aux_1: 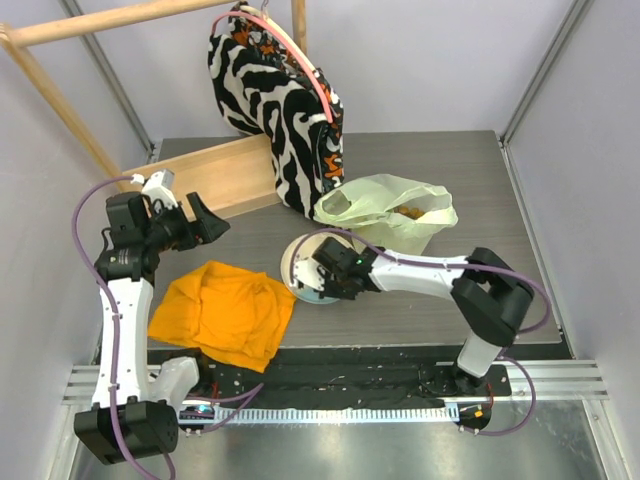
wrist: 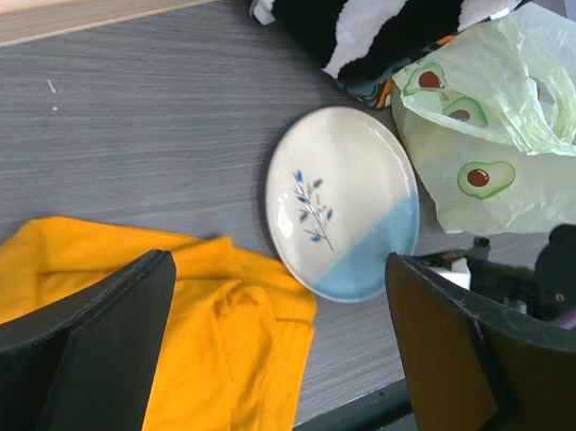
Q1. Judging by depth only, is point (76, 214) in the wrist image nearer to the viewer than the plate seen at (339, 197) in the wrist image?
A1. Yes

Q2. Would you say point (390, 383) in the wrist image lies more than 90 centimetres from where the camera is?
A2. No

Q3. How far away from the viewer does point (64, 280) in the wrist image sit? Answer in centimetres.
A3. About 30.6 centimetres

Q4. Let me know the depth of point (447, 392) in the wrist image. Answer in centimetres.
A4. About 9.5 centimetres

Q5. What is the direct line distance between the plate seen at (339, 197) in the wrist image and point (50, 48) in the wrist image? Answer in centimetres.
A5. About 29.6 centimetres

